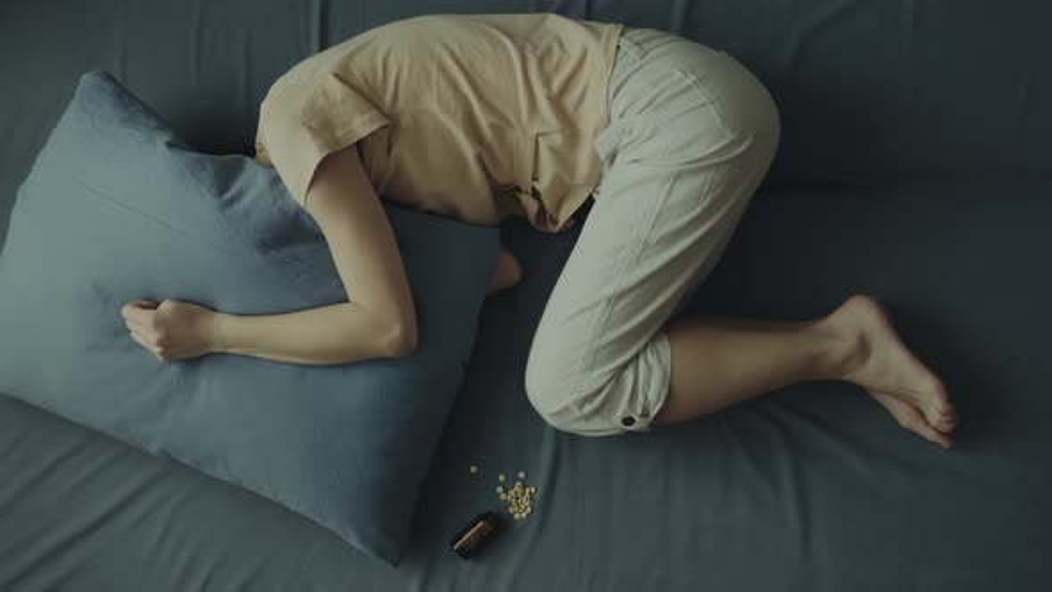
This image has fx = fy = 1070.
How far does the beige t-shirt near (455,113) sit from the cream trousers near (648,229), in centimetres?
Answer: About 31 cm apart.
